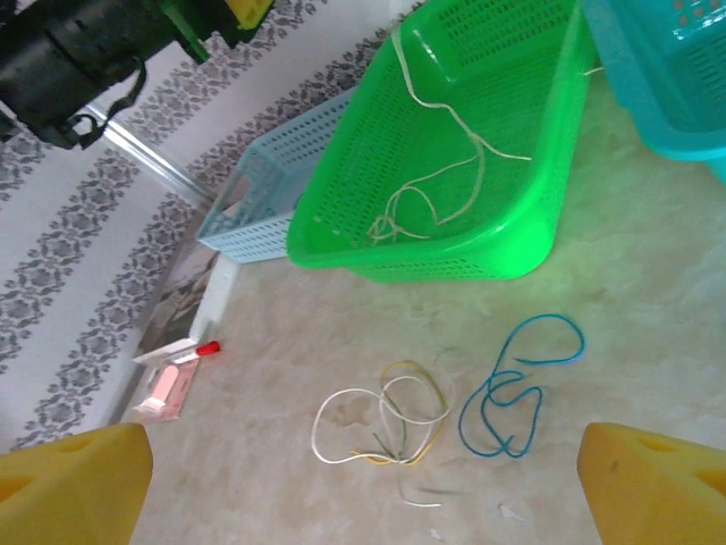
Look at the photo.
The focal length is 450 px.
what depth is the point at <420, 441> at
A) 5 centimeters
B) 9 centimeters
C) 17 centimeters
D) 33 centimeters
D

checking depth order, the point at <166, 324> or the point at <338, 22> nearer the camera?
A) the point at <338, 22>
B) the point at <166, 324>
A

Give the depth of the point at <59, 87> relative to the camera.
A) 47 centimeters
B) 82 centimeters
C) 143 centimeters
D) 27 centimeters
D

If I'm looking through this camera, how far away is the point at <534, 437>?
A) 51 centimeters
B) 28 centimeters
B

I want to know how far the point at <690, 522> is from the camera.
A) 6 centimeters
B) 3 centimeters
A

In this picture, how far from the camera is the point at <278, 189>?
A) 208 centimeters
B) 78 centimeters
C) 127 centimeters
D) 341 centimeters
B

So how far is the point at <59, 87> from the point at <420, 441>?
A) 34 centimeters
B) 142 centimeters
C) 54 centimeters
D) 88 centimeters
A

